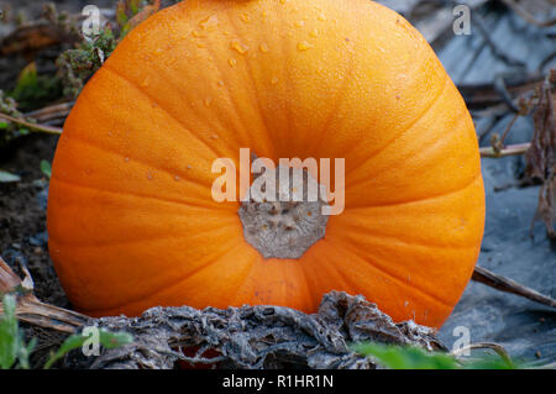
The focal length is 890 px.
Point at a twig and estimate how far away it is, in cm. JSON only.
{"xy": [484, 346], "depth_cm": 57.7}
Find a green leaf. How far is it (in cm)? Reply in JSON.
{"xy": [428, 358], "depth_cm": 43.3}
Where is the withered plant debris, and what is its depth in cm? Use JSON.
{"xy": [260, 336], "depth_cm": 54.1}
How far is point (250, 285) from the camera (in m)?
0.580
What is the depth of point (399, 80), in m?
0.581
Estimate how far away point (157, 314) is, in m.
0.543
